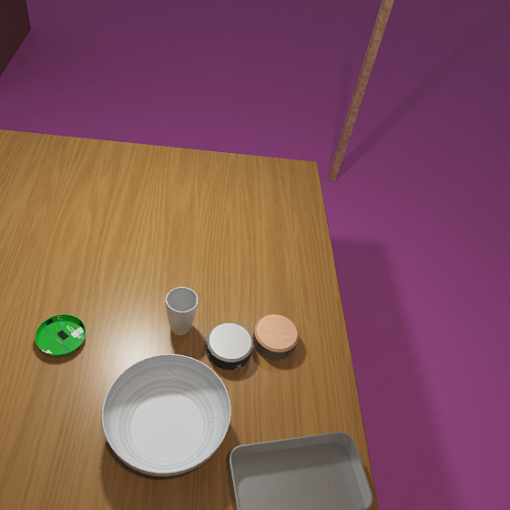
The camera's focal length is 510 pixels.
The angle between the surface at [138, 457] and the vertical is 53 degrees.
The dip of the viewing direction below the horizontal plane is 46 degrees.
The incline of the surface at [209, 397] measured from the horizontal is 46 degrees.
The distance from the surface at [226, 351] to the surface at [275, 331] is 11cm.
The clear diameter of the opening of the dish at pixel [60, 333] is 8cm.
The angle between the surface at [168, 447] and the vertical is 90 degrees.
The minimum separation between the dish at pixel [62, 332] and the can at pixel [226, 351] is 22cm.
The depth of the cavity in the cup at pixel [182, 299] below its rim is 8cm.
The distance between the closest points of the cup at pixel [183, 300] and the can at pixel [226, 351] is 4cm.
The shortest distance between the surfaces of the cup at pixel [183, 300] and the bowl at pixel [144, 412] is 7cm.
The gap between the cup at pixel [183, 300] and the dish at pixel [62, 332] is 15cm.
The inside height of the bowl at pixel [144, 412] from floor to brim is 6cm.
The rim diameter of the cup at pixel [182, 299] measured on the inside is 5cm.
